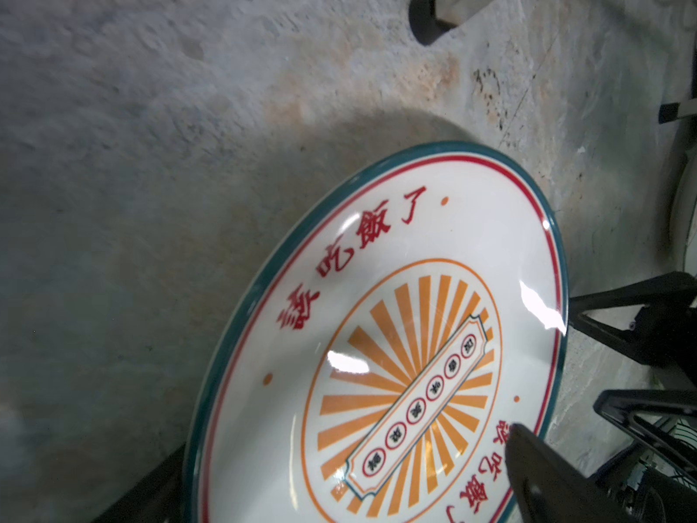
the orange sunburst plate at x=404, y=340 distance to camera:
12.6 centimeters
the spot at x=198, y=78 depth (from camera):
8.4 centimeters
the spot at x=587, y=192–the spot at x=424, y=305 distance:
17.5 centimeters
